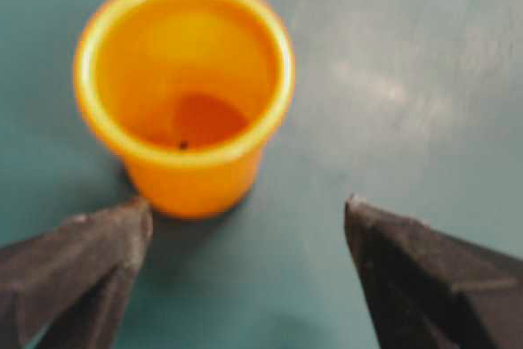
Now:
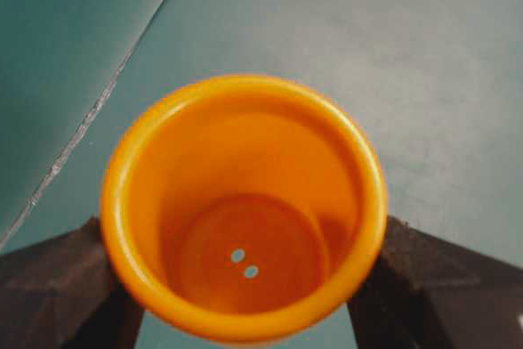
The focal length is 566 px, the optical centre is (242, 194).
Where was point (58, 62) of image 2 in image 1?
out of view
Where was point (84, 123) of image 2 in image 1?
out of view
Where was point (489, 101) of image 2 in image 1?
out of view
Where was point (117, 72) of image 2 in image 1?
out of view
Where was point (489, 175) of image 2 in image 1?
out of view
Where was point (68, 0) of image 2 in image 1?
out of view
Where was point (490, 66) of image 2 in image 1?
out of view
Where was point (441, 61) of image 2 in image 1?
out of view
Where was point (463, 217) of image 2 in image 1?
out of view
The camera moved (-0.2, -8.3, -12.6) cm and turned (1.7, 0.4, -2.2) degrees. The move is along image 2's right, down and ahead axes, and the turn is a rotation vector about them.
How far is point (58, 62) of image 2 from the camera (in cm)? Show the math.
Match in image 1: out of view, so can't triangulate
Depth ≈ 40.8 cm
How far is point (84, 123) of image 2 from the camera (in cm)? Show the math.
Match in image 1: out of view, so can't triangulate
Depth ≈ 39.1 cm
